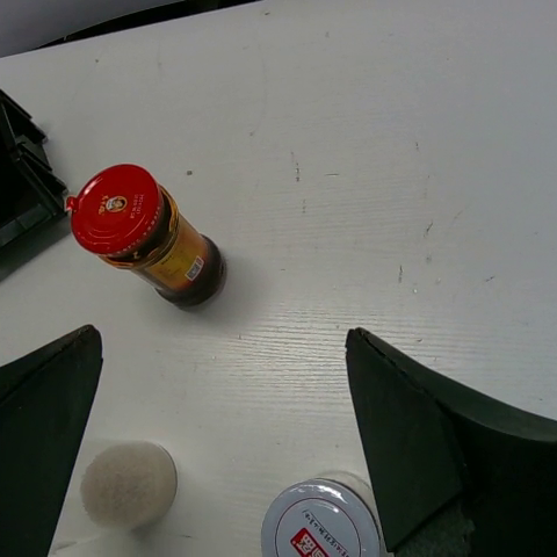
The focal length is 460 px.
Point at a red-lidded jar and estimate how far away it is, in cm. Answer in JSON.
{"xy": [128, 221], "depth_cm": 29.0}
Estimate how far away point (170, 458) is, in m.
0.368
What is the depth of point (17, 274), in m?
0.488
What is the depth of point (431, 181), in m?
0.377
